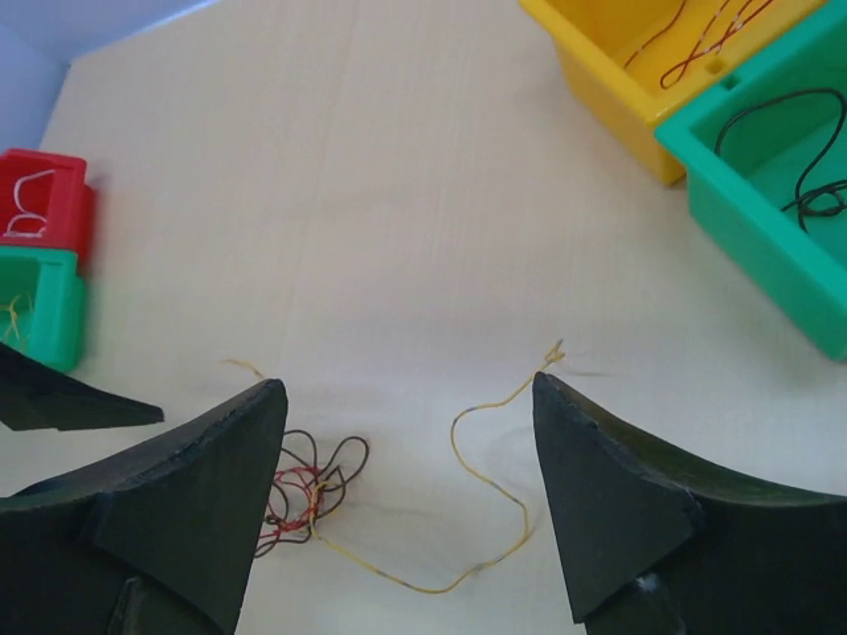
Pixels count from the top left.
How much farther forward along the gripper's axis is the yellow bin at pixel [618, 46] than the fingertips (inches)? roughly 10.3 inches
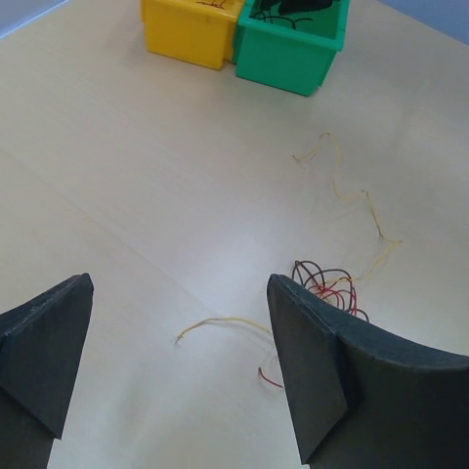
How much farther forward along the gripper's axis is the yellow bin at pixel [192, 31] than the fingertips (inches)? roughly 15.6 inches
